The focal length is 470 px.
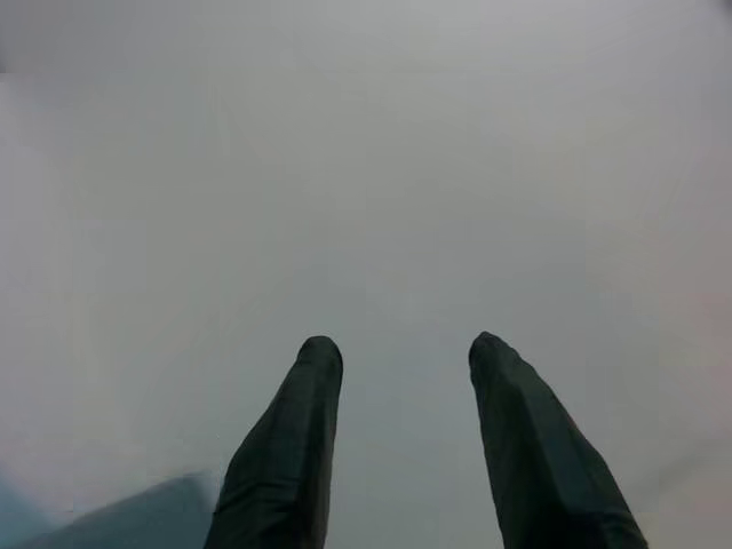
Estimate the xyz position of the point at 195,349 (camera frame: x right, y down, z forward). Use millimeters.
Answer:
(-295, 129, 790)

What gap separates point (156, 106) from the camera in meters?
0.81

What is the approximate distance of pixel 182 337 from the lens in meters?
0.79

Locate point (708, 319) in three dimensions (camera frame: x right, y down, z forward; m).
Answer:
(0.666, 0.091, 0.914)

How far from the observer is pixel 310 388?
0.08m

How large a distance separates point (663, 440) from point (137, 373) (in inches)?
37.91

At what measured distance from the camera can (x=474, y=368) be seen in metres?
0.10

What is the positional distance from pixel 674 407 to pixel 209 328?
0.87 m

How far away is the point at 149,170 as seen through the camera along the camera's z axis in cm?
80.5

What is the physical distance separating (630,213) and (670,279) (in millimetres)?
155

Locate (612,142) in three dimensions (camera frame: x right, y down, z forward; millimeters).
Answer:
(447, -241, 857)

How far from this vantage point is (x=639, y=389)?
0.86 meters

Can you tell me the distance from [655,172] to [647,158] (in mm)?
31

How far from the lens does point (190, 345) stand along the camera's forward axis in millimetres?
791

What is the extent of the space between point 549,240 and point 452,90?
1.022 ft

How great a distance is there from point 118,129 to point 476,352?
2.887 feet

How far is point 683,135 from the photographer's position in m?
0.90

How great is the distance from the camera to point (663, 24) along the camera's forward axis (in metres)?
0.89
